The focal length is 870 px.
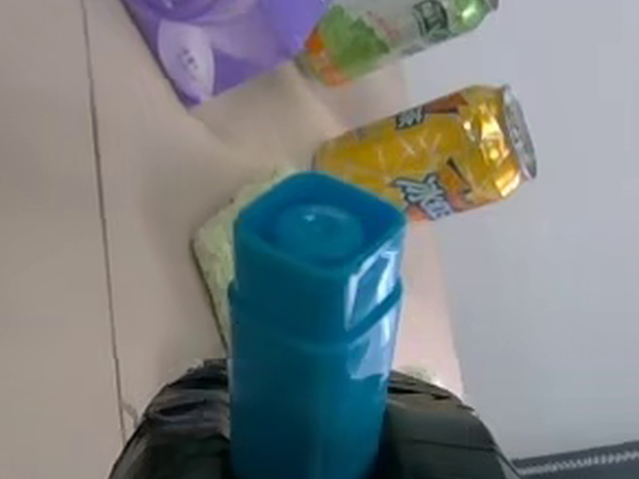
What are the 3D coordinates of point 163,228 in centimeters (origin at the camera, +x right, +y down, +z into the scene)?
(-6.3, -0.4, 34.3)

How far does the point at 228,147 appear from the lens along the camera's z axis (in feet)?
1.339

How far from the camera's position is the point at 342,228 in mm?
63

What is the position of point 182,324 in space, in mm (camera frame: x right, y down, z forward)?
(-54, 34, 336)

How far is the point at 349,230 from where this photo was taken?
2.46 inches

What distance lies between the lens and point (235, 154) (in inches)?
16.19

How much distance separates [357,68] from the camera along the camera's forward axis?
0.501 m

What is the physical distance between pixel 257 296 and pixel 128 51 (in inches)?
12.40

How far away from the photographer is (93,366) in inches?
11.12

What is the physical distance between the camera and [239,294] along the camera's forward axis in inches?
2.47

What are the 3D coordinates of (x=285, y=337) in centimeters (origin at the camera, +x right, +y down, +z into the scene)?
(-0.3, 0.7, 6.1)

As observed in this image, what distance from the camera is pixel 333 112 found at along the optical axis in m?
0.532

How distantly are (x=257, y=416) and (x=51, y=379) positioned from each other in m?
0.216

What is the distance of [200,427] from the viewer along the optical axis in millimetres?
74

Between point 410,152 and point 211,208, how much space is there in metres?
0.122
